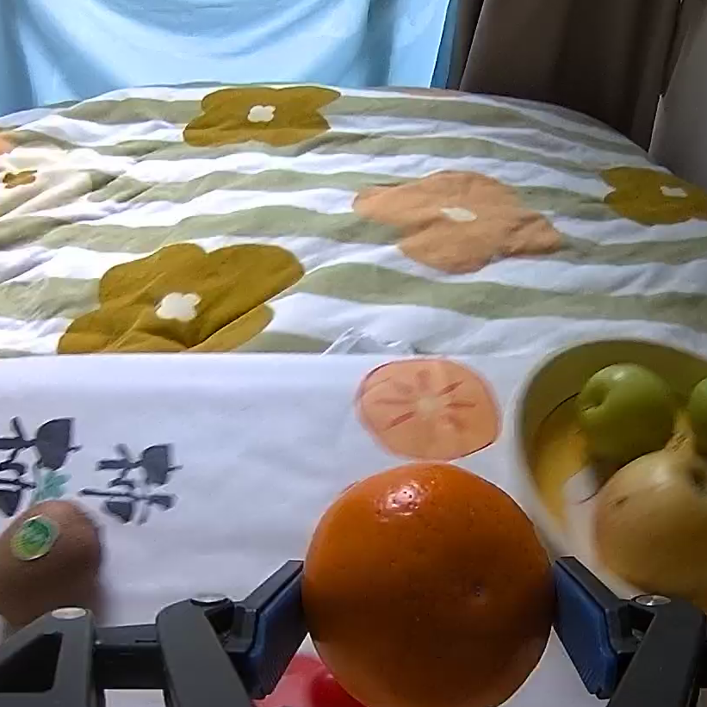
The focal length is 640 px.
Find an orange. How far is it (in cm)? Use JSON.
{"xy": [426, 593], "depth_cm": 11.9}
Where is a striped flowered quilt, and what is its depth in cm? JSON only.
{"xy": [153, 217], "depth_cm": 82.4}
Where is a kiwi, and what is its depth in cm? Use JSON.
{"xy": [44, 559], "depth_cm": 23.8}
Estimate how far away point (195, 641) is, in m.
0.089
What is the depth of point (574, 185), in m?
1.021
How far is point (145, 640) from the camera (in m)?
0.093
